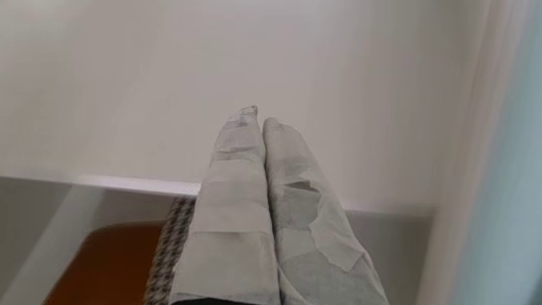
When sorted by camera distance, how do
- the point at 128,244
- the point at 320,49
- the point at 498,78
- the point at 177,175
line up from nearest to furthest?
the point at 498,78, the point at 177,175, the point at 320,49, the point at 128,244

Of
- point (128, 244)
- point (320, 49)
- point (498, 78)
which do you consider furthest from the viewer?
point (128, 244)

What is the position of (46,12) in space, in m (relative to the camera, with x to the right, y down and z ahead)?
(-0.381, -0.238, 0.838)

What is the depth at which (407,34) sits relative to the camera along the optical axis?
0.717m

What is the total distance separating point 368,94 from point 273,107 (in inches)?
4.45

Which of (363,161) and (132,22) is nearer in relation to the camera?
(363,161)

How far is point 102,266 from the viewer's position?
0.861 m

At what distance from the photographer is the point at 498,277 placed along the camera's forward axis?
1.319ft

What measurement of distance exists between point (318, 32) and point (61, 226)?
27.69 inches

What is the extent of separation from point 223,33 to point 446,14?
31.1 centimetres

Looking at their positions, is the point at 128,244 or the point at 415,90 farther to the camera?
the point at 128,244

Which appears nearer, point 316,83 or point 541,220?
point 541,220

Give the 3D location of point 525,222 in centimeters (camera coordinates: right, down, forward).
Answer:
(16.3, 4.6, 35.4)

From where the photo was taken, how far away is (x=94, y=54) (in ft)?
2.389

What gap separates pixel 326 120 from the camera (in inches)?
23.44

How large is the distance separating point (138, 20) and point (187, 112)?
0.259 metres

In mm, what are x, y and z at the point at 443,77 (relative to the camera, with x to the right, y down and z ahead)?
(202, -90, 642)

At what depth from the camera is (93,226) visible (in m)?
0.947

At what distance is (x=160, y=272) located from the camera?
0.830 meters

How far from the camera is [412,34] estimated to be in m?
0.717

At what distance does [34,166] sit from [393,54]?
18.26 inches

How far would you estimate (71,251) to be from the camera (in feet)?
3.384

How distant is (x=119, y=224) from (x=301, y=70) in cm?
47.4
